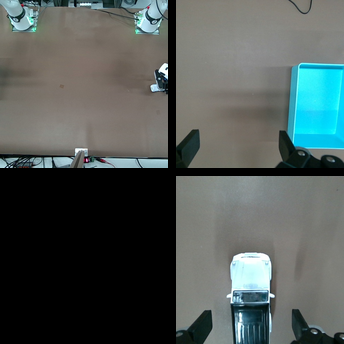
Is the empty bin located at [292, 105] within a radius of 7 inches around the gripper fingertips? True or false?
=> False.
